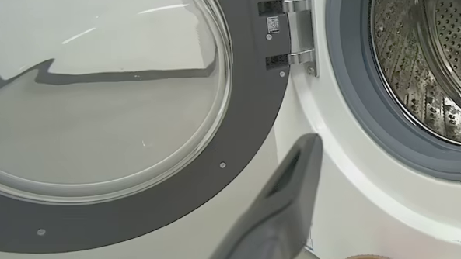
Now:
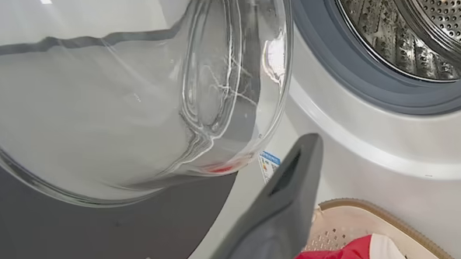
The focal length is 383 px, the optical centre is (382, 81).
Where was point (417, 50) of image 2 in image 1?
[445, 107]
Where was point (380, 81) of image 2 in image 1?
[412, 141]
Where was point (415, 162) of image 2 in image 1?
[444, 226]
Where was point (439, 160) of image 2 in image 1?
out of view
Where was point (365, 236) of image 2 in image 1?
out of view
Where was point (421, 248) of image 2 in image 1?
out of view
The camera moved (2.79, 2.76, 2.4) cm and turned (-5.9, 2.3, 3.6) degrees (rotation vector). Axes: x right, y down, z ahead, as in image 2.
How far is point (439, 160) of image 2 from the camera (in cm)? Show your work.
In image 1: out of view, so can't triangulate
Estimated depth ≈ 46.1 cm
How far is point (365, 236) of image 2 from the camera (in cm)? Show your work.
In image 1: out of view, so can't triangulate
Estimated depth ≈ 54.3 cm
